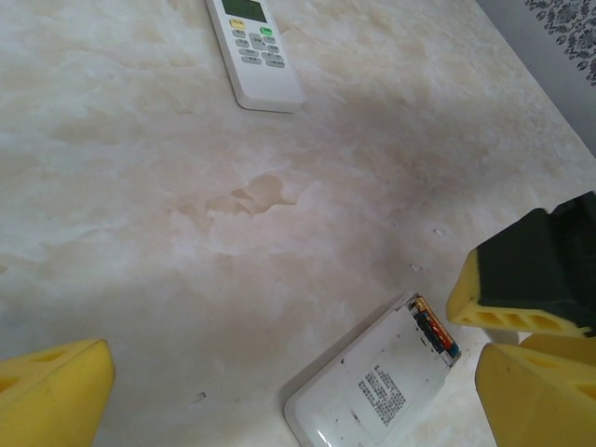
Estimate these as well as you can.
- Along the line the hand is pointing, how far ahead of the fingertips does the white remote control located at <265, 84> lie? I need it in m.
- 0.223 meters.
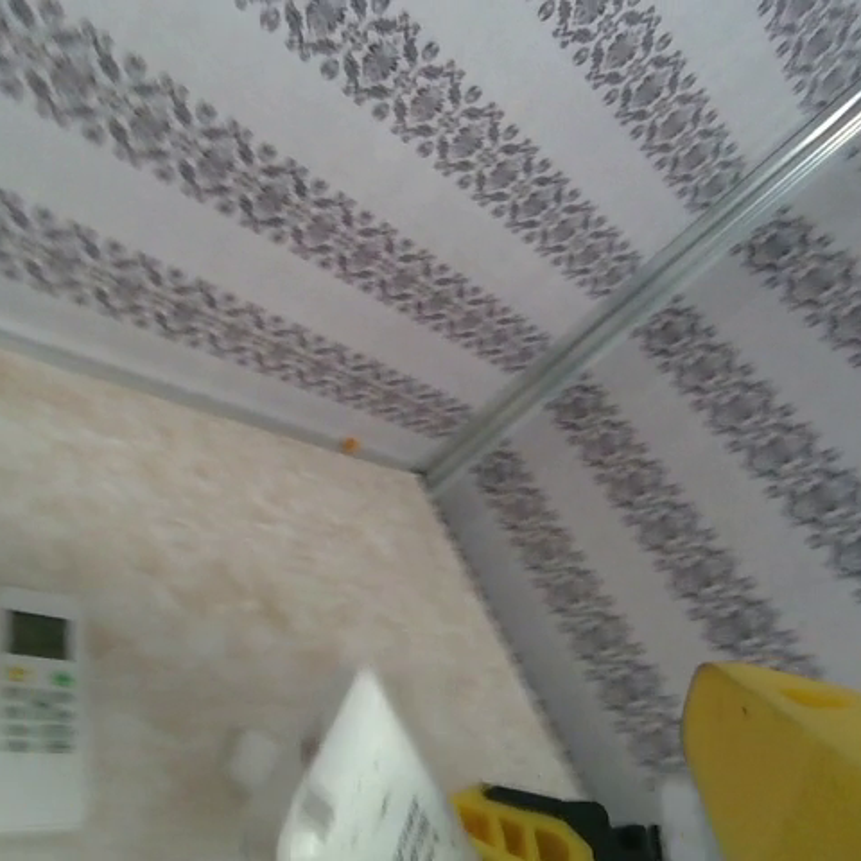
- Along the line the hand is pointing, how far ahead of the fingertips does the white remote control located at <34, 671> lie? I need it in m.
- 0.216 meters.
